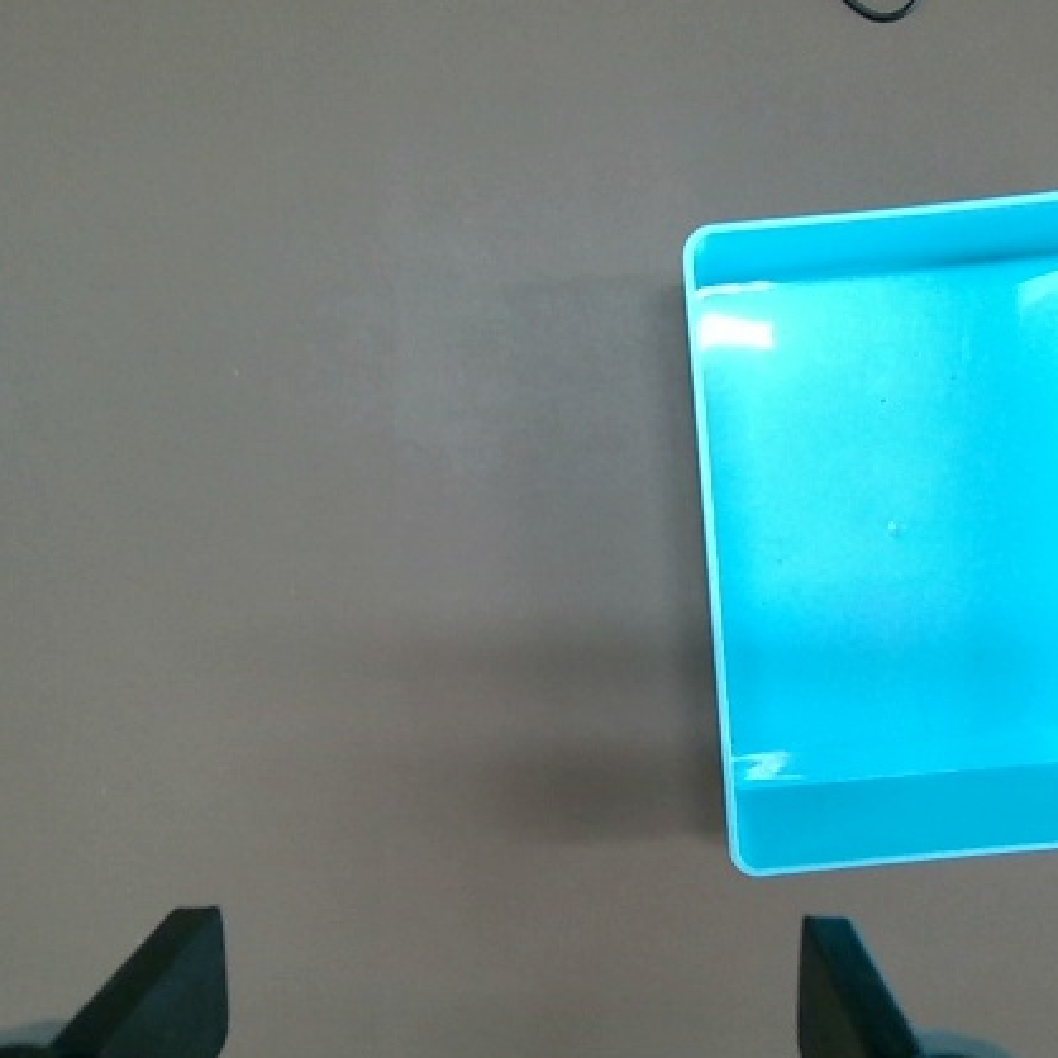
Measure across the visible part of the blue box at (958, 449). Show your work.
Real span ≈ 32.2 cm
Edge pixels: (939, 205), (991, 851)
Span in the image = √((991 − 939)² + (851 − 205)²) = 648 px
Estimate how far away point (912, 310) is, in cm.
55.5
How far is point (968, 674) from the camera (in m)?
0.578
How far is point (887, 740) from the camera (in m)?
0.584
